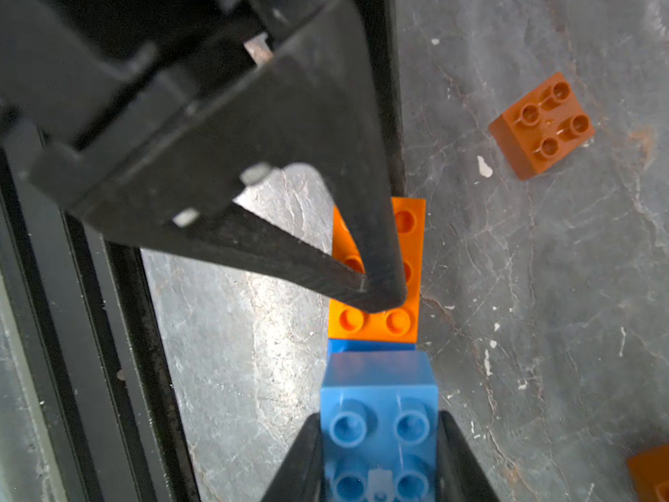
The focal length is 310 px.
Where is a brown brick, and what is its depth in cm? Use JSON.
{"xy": [542, 125], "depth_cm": 14.2}
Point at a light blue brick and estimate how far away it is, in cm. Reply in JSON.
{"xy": [377, 393], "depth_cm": 8.3}
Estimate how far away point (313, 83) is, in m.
0.04
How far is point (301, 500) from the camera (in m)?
0.07
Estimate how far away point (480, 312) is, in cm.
16.8
